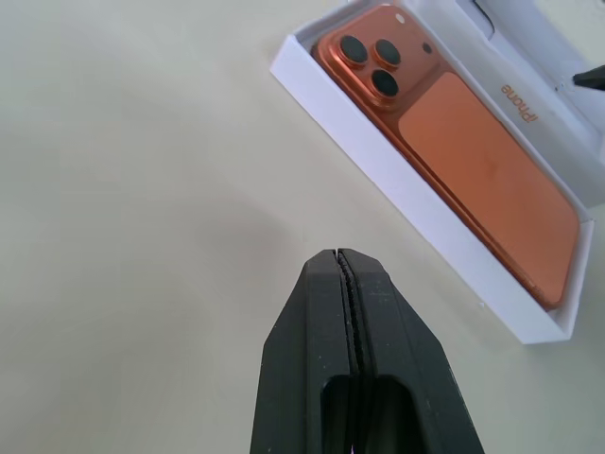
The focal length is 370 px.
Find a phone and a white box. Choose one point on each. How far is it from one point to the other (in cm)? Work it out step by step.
Phone: pixel (379, 57), depth ≈ 15.9 cm
White box: pixel (295, 68), depth ≈ 15.4 cm
Difference in the image plane ≈ 3.7 cm
Depth difference = 15.9 − 15.4 = 0.5 cm
Distance = √(difference in the image plane² + depth difference²) = √(3.7² + 0.5²) = 3.7 cm
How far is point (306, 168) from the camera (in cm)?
15.3
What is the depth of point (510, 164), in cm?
18.6
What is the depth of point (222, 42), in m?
0.156
